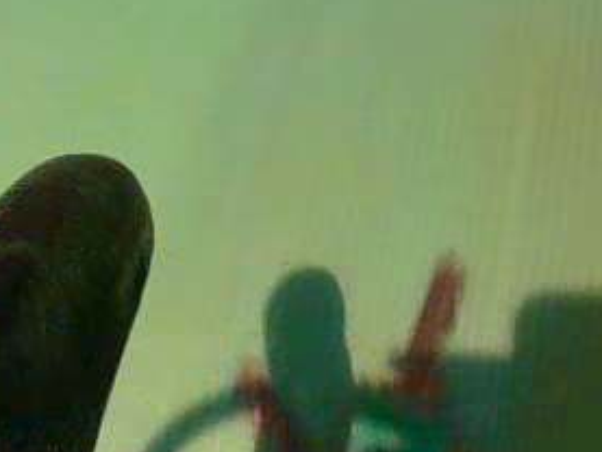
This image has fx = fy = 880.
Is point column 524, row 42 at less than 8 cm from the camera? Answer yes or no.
No
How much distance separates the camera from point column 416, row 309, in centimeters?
15.8 cm
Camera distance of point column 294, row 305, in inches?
6.4 in
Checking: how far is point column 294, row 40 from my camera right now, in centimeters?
18.9 cm
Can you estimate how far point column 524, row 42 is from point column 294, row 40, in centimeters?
4.9 cm
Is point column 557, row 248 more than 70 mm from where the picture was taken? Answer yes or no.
Yes
